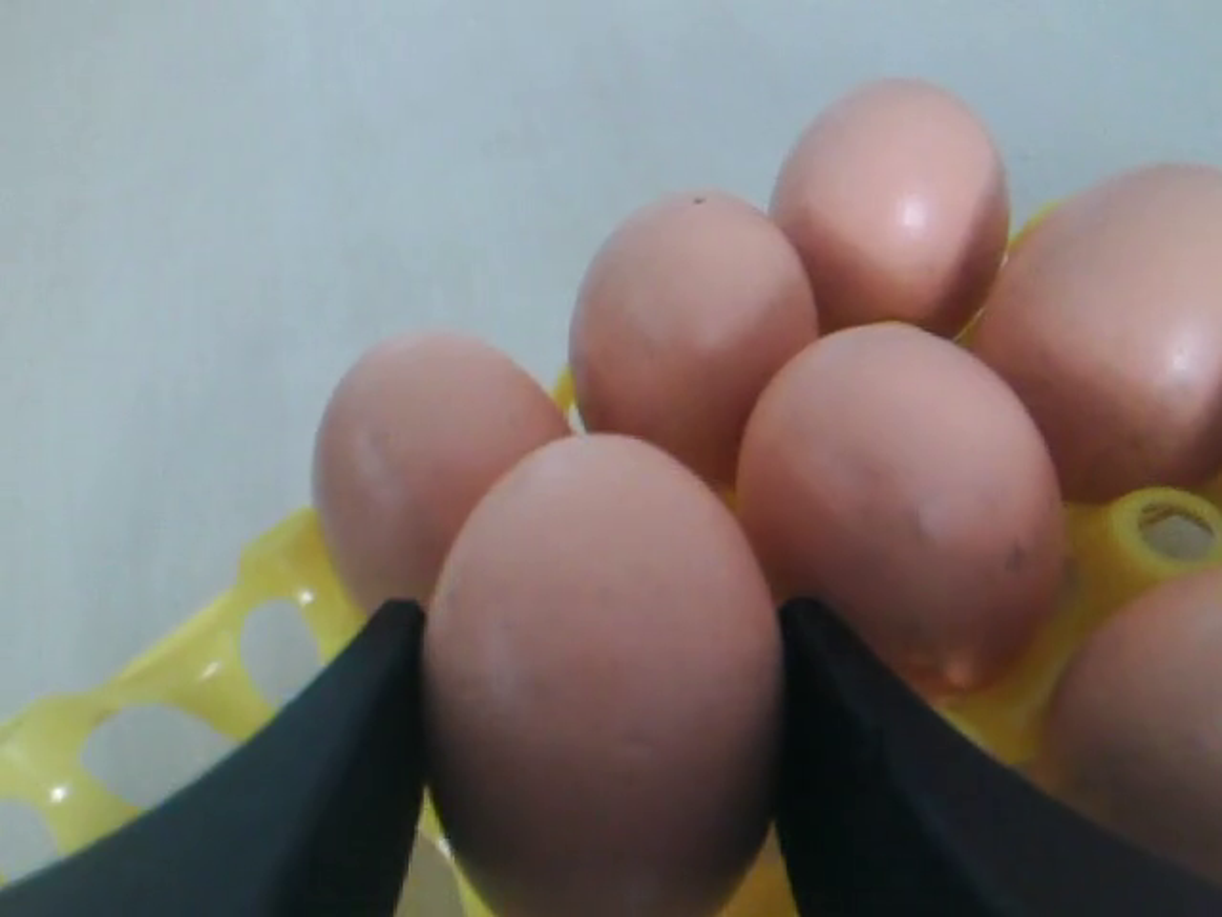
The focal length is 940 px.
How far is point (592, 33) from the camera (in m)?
0.364
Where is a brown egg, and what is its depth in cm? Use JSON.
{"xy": [604, 635], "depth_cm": 9.4}
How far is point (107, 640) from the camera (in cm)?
21.9
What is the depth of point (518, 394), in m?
0.153
